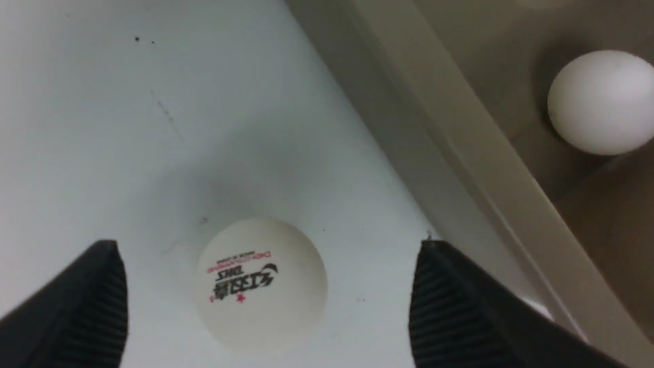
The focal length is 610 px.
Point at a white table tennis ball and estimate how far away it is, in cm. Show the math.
Pixel: (608, 93)
Edge pixels: (608, 50), (608, 155)
Apparent span = 155 - 50 = 105 px
Real span ≈ 3.9 cm
Depth = focal length × real span / apparent span = 610 × 3.9 / 105 = 22.7 cm
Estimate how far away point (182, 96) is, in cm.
22.1
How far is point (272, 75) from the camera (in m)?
0.23
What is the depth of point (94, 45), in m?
0.22
